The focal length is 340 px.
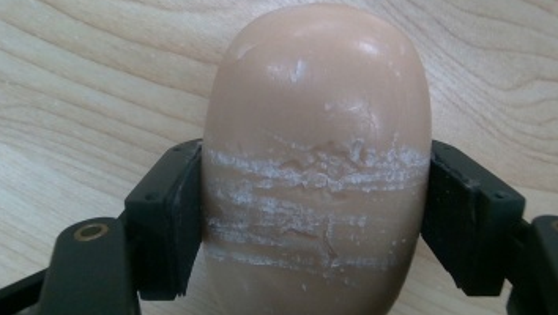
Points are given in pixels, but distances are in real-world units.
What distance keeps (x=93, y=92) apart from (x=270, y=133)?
0.249 feet

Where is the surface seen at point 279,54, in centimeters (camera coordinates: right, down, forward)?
(0.0, -2.2, 7.4)

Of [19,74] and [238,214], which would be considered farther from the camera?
[19,74]

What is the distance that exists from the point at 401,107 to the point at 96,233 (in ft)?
0.223

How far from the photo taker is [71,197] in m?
0.124

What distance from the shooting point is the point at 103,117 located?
119 millimetres

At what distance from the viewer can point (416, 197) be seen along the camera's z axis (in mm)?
81

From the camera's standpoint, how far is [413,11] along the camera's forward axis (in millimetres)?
113

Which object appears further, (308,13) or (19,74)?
(19,74)

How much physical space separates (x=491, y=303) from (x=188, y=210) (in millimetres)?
128

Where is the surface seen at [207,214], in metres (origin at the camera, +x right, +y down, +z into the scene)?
(-0.018, 0.014, 0.085)

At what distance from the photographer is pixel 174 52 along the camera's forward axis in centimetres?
11.5

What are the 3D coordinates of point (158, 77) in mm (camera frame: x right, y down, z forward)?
(-41, -27, 117)

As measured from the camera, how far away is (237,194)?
0.080 metres

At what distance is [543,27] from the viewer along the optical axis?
0.114 metres

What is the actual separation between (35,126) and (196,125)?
5.5 centimetres

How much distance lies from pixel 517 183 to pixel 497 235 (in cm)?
7.2

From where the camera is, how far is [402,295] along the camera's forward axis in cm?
13.3

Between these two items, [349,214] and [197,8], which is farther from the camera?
[197,8]

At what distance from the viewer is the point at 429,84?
0.388 feet
